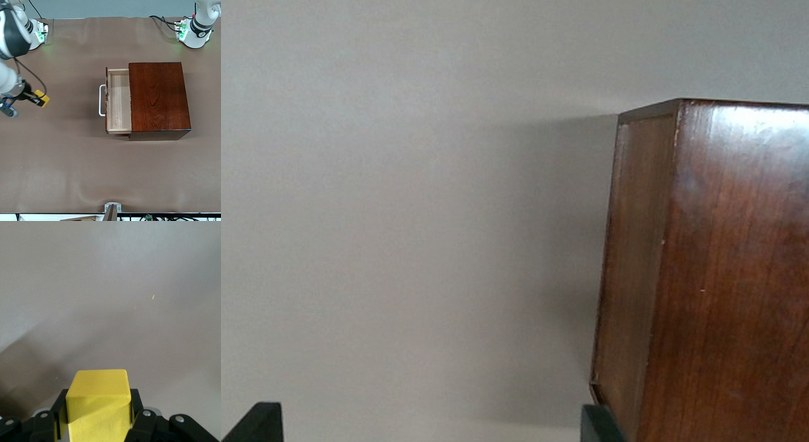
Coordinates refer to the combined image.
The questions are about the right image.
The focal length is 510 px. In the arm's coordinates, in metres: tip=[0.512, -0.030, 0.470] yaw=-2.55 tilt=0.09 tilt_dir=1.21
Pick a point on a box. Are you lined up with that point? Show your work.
Box: at (741, 298)
Going straight down, the gripper lands at: (484, 235)
Offset right in the image ≈ 0.217 m
Offset up in the image ≈ -0.025 m
Image right, in the arm's axes = (cos(yaw), sin(yaw)) = (cos(-2.55), sin(-2.55)) = (-0.830, -0.558)
Image up, in the arm's axes = (-sin(yaw), cos(yaw)) = (0.558, -0.830)
Move = offset right × image right + offset up × image up = 0.217 × (-0.830, -0.558) + (-0.025) × (0.558, -0.830) = (-0.194, -0.100) m
Target = tip + move = (0.512, -0.030) + (-0.194, -0.100) = (0.318, -0.130) m
Distance to move = √((-0.194)² + (-0.100)²) = 0.218 m
Lined up (within 0.02 m)? 0.218 ≥ 0.02, so no
